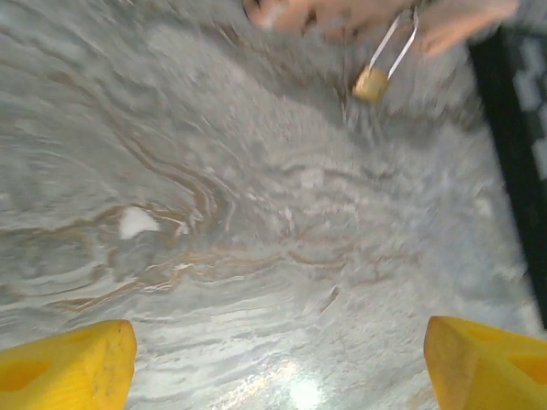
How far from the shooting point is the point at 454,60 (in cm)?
41.1

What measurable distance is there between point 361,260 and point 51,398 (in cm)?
25.6

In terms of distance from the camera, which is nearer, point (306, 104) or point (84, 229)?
point (84, 229)

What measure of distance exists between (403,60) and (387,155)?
0.108 meters

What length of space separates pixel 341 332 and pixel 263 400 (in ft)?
0.249

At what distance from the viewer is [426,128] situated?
0.363 meters

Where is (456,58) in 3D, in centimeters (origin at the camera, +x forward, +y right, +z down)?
(41.4, 21.1, -16.9)

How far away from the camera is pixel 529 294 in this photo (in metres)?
0.422

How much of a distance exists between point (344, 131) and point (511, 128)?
23.6 centimetres

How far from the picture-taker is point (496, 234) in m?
0.404

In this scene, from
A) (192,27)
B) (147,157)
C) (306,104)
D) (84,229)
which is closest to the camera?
(84,229)

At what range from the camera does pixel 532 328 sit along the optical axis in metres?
0.416

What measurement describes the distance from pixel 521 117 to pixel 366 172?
0.224m

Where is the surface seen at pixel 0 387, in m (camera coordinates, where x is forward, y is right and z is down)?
(0.064, -0.050, 0.033)

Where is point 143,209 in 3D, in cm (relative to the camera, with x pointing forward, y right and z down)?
(20.8, -7.6, 0.3)

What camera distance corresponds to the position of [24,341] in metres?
0.169

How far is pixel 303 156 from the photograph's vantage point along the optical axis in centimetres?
27.6

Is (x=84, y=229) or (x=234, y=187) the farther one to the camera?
(x=234, y=187)

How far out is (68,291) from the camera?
0.596 ft

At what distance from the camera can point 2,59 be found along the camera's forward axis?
0.180 meters

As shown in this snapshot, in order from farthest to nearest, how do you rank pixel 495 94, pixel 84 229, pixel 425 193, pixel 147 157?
pixel 495 94, pixel 425 193, pixel 147 157, pixel 84 229

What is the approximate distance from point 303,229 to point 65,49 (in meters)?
0.187

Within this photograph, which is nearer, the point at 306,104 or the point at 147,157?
the point at 147,157
